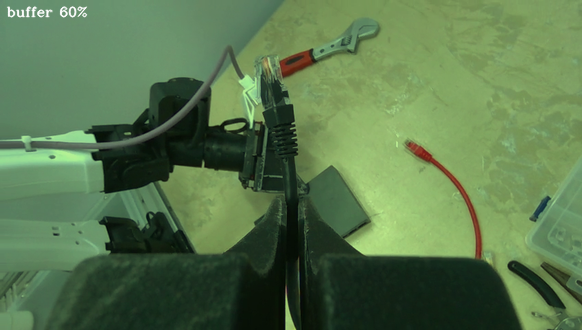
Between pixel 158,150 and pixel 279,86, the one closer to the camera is pixel 279,86.
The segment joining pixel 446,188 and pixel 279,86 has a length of 348 mm.
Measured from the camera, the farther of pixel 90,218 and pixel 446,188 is pixel 90,218.
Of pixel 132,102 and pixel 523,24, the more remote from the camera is pixel 132,102.
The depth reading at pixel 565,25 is 389 mm.
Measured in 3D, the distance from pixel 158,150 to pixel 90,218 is 519 mm.
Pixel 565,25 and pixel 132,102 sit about 759 mm from each other.
